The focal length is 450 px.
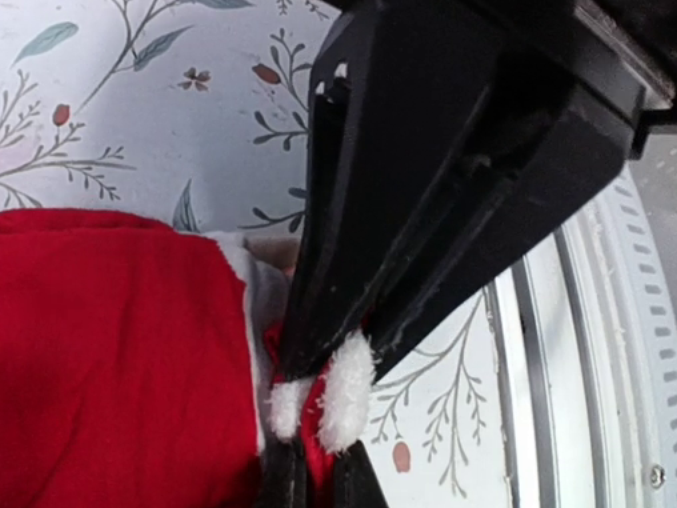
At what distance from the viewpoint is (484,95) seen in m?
0.063

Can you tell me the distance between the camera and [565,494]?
12.7 cm

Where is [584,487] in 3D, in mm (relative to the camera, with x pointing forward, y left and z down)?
(131, -87, 83)

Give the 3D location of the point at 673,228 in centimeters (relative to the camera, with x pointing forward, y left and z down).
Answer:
(22.2, -20.1, -1.2)

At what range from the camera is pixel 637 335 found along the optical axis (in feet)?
0.556

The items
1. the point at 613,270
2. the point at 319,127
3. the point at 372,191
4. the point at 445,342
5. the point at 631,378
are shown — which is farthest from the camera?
the point at 613,270

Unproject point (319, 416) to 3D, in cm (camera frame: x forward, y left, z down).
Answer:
(8.5, 0.4, 3.2)

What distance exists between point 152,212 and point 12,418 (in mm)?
64

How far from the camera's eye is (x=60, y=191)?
104 millimetres

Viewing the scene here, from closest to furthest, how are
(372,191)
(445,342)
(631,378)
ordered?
(372,191) < (445,342) < (631,378)

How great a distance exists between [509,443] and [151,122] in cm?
14.7

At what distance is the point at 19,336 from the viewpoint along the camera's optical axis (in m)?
0.073

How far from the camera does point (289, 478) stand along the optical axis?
0.254 ft

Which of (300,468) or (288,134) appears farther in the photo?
(288,134)

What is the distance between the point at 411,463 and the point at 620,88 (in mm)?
102

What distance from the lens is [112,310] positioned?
8.4cm

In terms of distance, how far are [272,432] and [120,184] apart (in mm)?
75

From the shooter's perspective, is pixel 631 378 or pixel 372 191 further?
pixel 631 378

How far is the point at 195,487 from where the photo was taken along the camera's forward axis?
0.079m

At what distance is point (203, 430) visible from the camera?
84mm

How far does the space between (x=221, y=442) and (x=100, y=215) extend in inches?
2.34
